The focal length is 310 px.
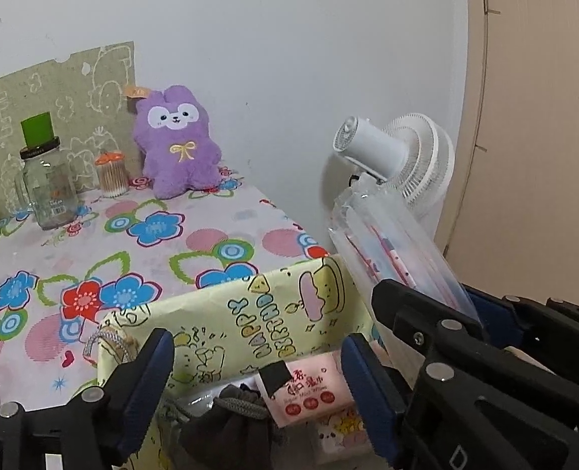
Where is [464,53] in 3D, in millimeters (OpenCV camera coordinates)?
(630, -640, 822)

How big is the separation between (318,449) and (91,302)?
264 millimetres

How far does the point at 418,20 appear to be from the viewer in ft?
2.380

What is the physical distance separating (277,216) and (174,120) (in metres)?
0.244

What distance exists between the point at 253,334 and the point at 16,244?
0.454m

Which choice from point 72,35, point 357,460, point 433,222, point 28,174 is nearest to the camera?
point 357,460

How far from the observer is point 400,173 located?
65.7 cm

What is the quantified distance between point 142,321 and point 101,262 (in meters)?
0.244

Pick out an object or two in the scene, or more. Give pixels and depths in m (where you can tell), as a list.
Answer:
- pink tissue pack [310, 392]: 0.162 m
- dark grey drawstring pouch [231, 435]: 0.139 m
- glass jar [48, 184]
- flowered tablecloth [25, 295]: 0.267 m
- cotton-swab pot [111, 176]: 0.473 m
- yellow cartoon-printed box [231, 305]: 0.164 m

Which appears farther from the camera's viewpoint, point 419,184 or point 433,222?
point 433,222

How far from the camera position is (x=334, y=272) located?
0.625 ft

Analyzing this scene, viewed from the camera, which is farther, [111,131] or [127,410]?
[111,131]

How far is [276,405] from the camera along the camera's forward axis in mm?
154

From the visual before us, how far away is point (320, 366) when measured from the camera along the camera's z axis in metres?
0.177

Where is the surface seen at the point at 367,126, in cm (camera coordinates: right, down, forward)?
(17.0, -23.1, 62.0)

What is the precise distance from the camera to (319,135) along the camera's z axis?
2.487 ft

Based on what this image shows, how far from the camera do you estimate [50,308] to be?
0.255 metres

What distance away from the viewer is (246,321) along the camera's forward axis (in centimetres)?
17.2
